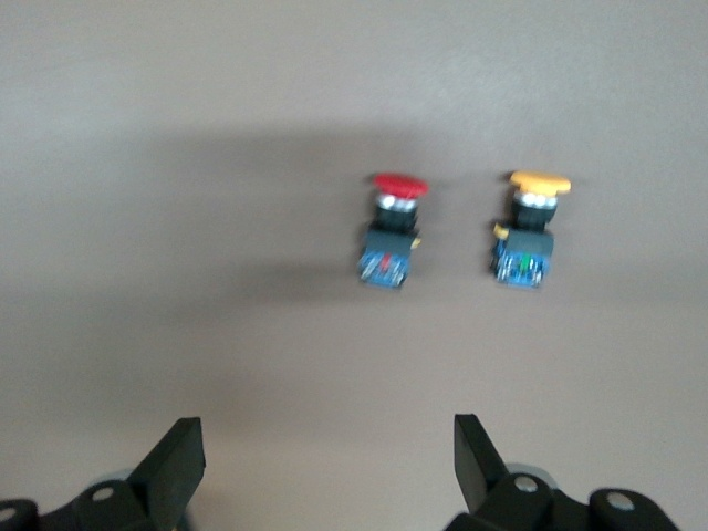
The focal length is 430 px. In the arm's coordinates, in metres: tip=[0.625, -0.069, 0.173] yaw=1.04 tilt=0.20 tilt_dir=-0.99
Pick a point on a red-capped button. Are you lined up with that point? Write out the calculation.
Red-capped button: at (399, 185)
Going straight down, the gripper lands at: (361, 275)
Gap right in the image ≈ 0.029 m
Gap up in the image ≈ 0.074 m
Image right, in the arm's axes = (cos(yaw), sin(yaw)) = (cos(1.04), sin(1.04)) = (0.506, 0.862)
Image up, in the arm's axes = (-sin(yaw), cos(yaw)) = (-0.862, 0.506)
Move = gap right × image right + gap up × image up = 0.029 × (0.506, 0.862) + 0.074 × (-0.862, 0.506) = (-0.049, 0.062) m
New position = tip + move = (0.625, -0.069) + (-0.049, 0.062) = (0.576, -0.007) m
Distance to move = √((-0.049)² + 0.062²) = 0.079 m
Lined up (within 0.02 m)? 0.079 ≥ 0.02, so no
